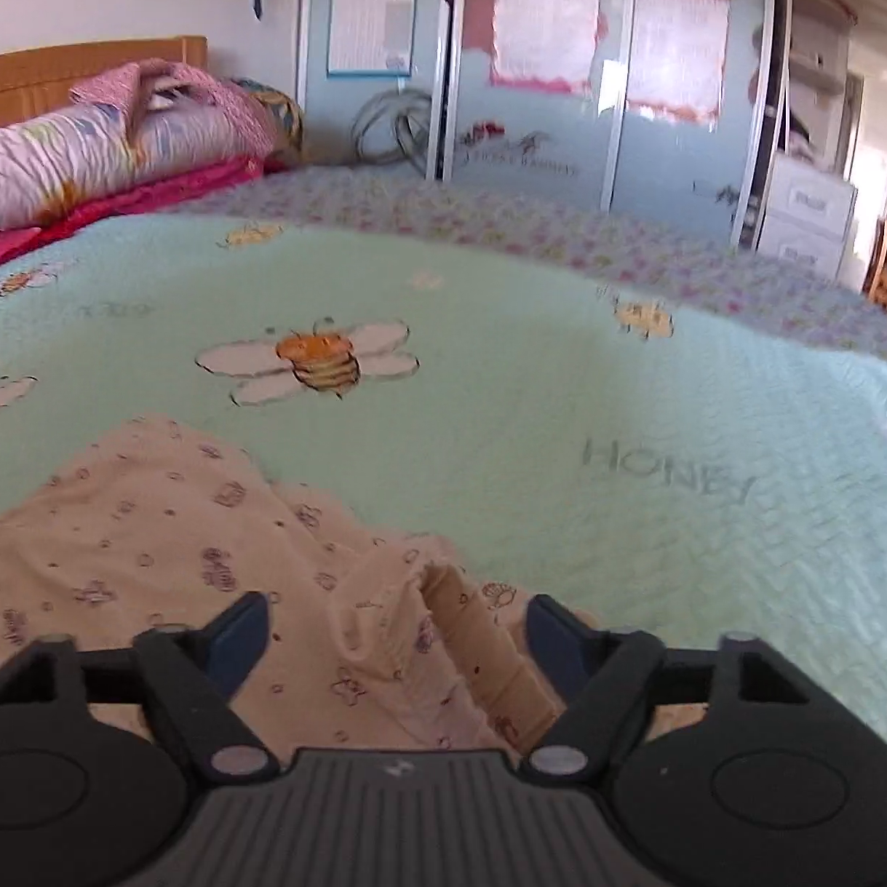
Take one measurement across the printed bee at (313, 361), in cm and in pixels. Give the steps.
True size ~ 16.1 cm
Endpoints: (209, 371), (408, 353)
Size in pixels = sqrt((408 - 209)**2 + (371 - 353)**2) = 200 px
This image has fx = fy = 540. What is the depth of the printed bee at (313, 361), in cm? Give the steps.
Depth = focal length * true size / size in pixels = 540 * 16.1 / 200 = 43.5 cm
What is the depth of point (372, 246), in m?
0.698
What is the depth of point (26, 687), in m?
0.067
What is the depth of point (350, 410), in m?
0.365
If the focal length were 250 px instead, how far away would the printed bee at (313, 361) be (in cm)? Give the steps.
Depth = focal length * true size / size in pixels = 250 * 16.1 / 200 = 20.1 cm
